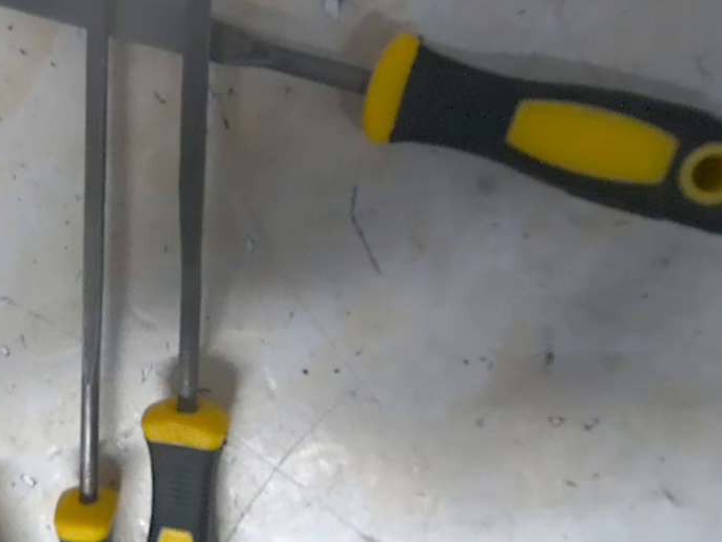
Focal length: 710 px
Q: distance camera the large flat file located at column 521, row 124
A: Approximately 12.6 centimetres.
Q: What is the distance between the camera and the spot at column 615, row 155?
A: The depth is 12.6 centimetres.
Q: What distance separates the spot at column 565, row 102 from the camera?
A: Roughly 12.6 centimetres from the viewpoint.
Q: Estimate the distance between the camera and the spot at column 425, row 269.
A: That's 14.2 centimetres.
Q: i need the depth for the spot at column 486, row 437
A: 14.8 centimetres or so.
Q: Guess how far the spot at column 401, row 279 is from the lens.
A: It's about 14.2 centimetres away.
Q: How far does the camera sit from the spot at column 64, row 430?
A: Estimated at 14.5 centimetres.
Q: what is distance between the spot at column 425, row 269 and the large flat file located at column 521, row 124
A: They're about 2.9 centimetres apart.
